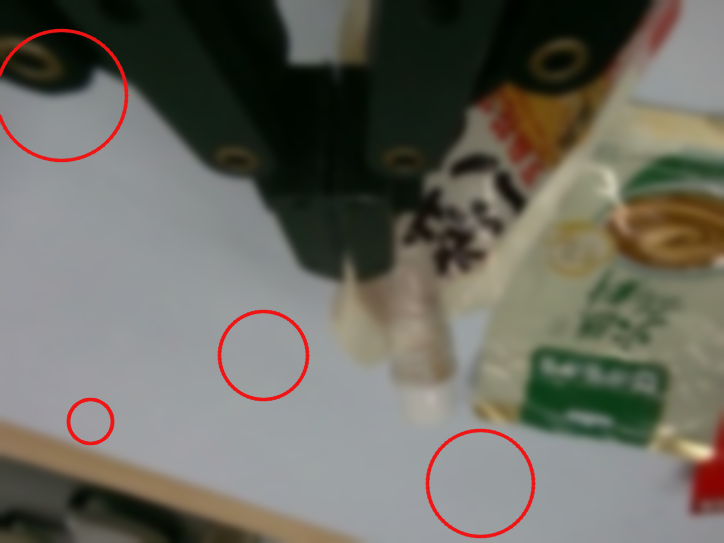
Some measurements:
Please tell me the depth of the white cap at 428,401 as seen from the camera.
6.7 inches.
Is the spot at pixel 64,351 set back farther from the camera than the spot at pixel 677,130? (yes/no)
Yes.
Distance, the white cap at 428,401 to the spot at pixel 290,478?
9.0 inches.
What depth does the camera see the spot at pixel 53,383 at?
12.1 inches.
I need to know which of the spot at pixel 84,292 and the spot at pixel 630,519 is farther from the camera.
The spot at pixel 630,519.
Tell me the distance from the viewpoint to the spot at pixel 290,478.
14.1 inches.
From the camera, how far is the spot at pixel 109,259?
9.6 inches.
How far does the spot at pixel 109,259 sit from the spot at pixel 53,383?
4.6 inches.
